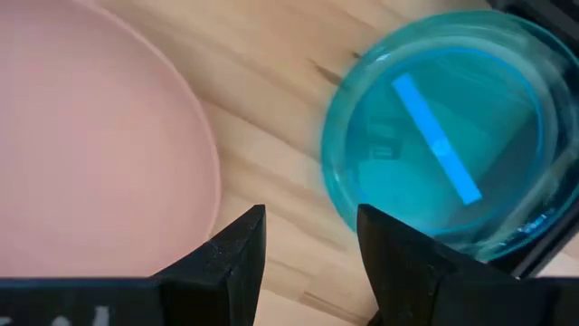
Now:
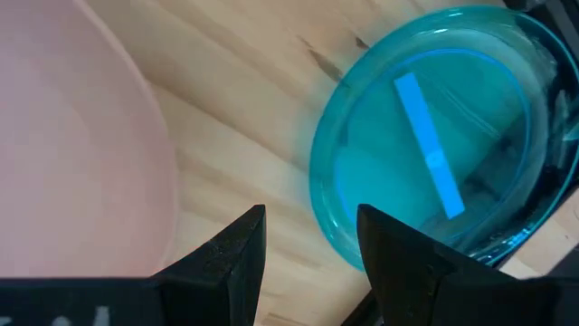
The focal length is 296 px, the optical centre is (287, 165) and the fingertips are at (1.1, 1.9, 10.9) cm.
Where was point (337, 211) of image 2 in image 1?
[354, 197]
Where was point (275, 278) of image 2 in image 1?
[308, 259]
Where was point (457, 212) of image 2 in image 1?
[473, 198]
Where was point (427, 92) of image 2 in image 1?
[425, 92]
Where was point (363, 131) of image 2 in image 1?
[368, 127]
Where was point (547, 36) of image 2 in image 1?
[541, 33]
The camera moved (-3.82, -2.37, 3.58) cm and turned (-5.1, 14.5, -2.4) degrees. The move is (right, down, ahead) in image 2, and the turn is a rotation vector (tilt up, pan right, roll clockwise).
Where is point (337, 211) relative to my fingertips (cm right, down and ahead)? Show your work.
Same point in image 1: (354, 197)
Lens distortion: small
Without the rotation = (354, 197) rotated by (5.1, -14.5, 2.4) degrees = (277, 171)
Shift in x = 277 − 337 = -60 px
Pixels from centre = 277 − 287 = -10 px
Depth = (focal length × move right − pixels from centre × move ahead) ÷ shift = (296 × (-3.82) − (-10) × 3.58) ÷ (-60) = (-1130.72 − (-35.8)) ÷ (-60) = -1094.92 ÷ (-60) = 18.2 cm
Right of the camera = (x − centre x) × depth ÷ focal length = (337 − 287) × 18.2 ÷ 296 = 3.1 cm
Down from the camera = (y − centre y) × depth ÷ focal length = (211 − 165) × 18.2 ÷ 296 = 2.8 cm
From the fingertips = (right, down, depth) − fingertips = (3.1, 2.8, 18.2) − (1.1, 1.9, 10.9) = (2.0, 0.9, 7.3) cm
If I closed now, would that point be between the fingertips? no
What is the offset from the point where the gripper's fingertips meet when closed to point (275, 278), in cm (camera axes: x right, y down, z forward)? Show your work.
Same point in image 1: (308, 259)
Lens distortion: small
Without the rotation = (308, 259) rotated by (5.1, -14.5, 2.4) degrees = (229, 231)
Shift in y = 231 − 278 = -47 px
Pixels from centre = 231 − 165 = 66 px
Depth = (focal length × move down − pixels from centre × move ahead) ÷ shift = (296 × (-2.37) − 66 × 3.58) ÷ (-47) = (-701.52 − 236.28) ÷ (-47) = -937.8 ÷ (-47) = 20.0 cm
Right of the camera = (x − centre x) × depth ÷ focal length = (275 − 287) × 20.0 ÷ 296 = -0.8 cm
Down from the camera = (y − centre y) × depth ÷ focal length = (278 − 165) × 20.0 ÷ 296 = 7.6 cm
From the fingertips = (right, down, depth) − fingertips = (-0.8, 7.6, 20.0) − (1.1, 1.9, 10.9) = (-1.9, 5.7, 9.1) cm
If I closed now, would that point be between the fingertips? no
